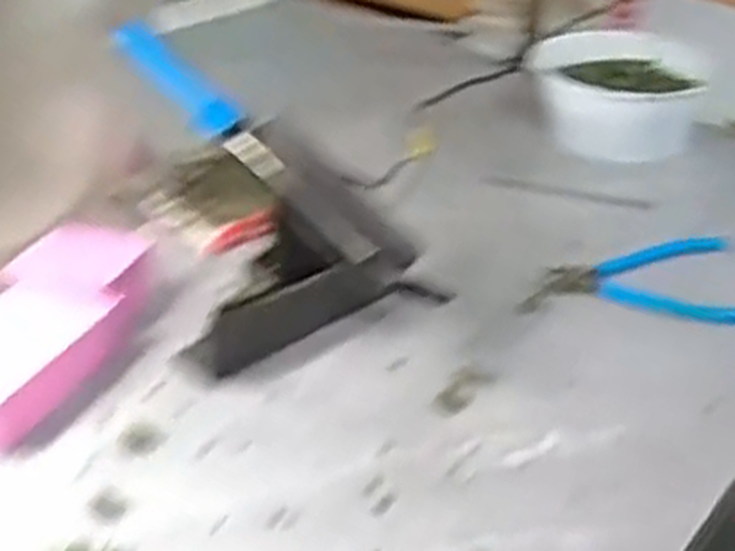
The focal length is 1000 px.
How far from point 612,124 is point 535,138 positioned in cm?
9.5

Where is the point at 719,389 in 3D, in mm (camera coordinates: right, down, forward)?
(211, 70, 577)

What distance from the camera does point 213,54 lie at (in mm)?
1079

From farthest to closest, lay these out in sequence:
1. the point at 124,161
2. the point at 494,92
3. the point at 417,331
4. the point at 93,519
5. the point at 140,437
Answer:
the point at 494,92 → the point at 124,161 → the point at 417,331 → the point at 140,437 → the point at 93,519

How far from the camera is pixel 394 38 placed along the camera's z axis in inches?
43.44

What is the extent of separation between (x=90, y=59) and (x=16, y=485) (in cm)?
36.7

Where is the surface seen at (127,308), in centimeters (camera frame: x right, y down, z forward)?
(-14.0, 1.8, 65.3)

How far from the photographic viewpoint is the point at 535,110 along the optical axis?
95.7 cm

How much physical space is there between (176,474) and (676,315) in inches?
12.49

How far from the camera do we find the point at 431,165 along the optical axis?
32.41 inches

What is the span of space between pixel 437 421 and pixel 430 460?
3.1 cm

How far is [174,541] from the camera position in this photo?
50.5cm

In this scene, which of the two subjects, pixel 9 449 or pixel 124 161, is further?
pixel 124 161

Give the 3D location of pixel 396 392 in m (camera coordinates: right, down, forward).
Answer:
(0.019, 0.067, 0.593)

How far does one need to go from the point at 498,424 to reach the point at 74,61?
440 mm

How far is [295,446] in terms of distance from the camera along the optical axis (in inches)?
21.99

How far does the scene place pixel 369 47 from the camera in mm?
1106

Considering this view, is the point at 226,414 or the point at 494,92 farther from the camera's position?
the point at 494,92

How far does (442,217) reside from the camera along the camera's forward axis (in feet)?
2.461

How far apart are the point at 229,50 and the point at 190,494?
25.71 inches

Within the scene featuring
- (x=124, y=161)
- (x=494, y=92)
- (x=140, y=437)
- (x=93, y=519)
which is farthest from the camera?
(x=494, y=92)

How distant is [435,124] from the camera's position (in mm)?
911
